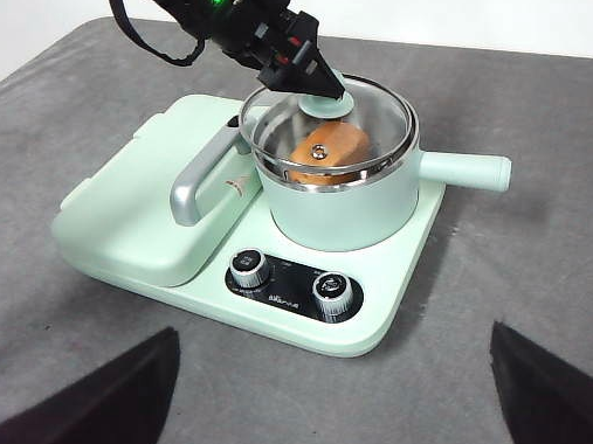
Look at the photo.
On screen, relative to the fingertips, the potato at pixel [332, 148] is higher.
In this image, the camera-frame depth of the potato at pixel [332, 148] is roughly 0.475 metres.
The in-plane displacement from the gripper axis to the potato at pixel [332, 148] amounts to 0.002 metres to the left and 0.043 metres down.
